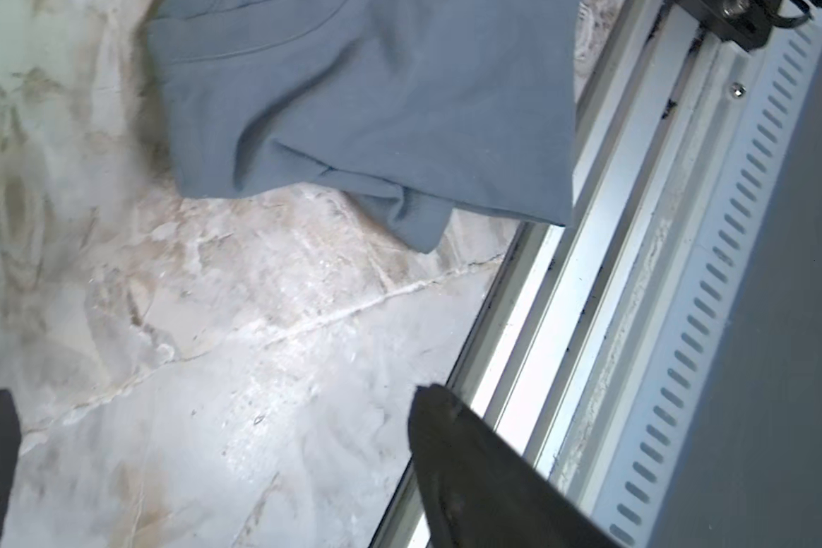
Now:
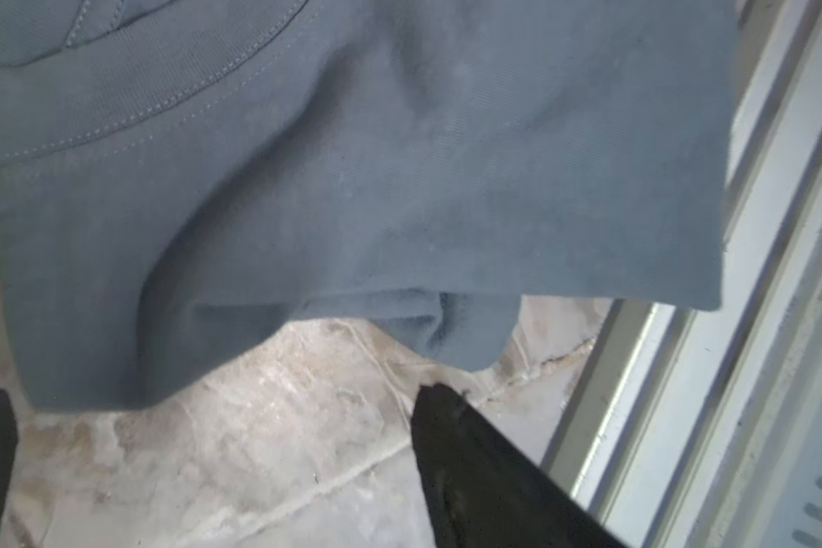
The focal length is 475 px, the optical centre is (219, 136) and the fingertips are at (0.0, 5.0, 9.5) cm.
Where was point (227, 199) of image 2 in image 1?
[287, 100]
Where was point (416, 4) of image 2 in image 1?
[394, 20]
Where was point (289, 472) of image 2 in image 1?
[302, 303]
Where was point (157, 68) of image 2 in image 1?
[255, 30]
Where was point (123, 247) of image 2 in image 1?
[232, 112]
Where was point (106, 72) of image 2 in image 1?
[229, 27]
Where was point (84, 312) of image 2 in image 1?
[210, 140]
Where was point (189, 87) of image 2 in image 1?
[271, 42]
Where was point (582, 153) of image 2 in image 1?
[486, 120]
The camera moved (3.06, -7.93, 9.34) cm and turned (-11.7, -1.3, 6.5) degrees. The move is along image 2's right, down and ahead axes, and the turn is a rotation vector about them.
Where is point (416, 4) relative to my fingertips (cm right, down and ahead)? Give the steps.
Match in image 1: (394, 20)
Lens distortion: small
Corrected for the turn = (394, 20) rotated by (11.7, 1.3, -6.5) degrees = (400, -113)
Disparity in y = -113 - 4 = -117 px
Pixels from centre = -113 - 136 = -249 px
Depth = (focal length * move down - pixels from centre * move ahead) / disparity = (475 * (-7.93) - (-249) * 9.34) / (-117) = (-3766.75 - (-2325.66)) / (-117) = -1441.09 / (-117) = 12.3 cm
Right of the camera ≈ 5.1 cm
Down from the camera ≈ -3.2 cm
From the fingertips = (right, down, depth) - fingertips = (5.1, -3.2, 12.3) - (0.0, 5.0, 9.5) = (5.1, -8.2, 2.8) cm
Between the fingers? no
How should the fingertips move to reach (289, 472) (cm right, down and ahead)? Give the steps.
Match in image 1: (302, 303)
Lens distortion: small
Corrected for the turn = (302, 303) rotated by (11.7, 1.3, -6.5) degrees = (321, 190)
Disparity in y = 190 - 472 = -282 px
Pixels from centre = 190 - 136 = 54 px
Depth = (focal length * move down - pixels from centre * move ahead) / disparity = (475 * (-7.93) - 54 * 9.34) / (-282) = (-3766.75 - 504.36) / (-282) = -4271.11 / (-282) = 15.1 cm
Right of the camera ≈ 2.2 cm
Down from the camera ≈ 10.0 cm
From the fingertips = (right, down, depth) - fingertips = (2.2, 10.0, 15.1) - (0.0, 5.0, 9.5) = (2.2, 5.0, 5.6) cm
Between the fingers? no
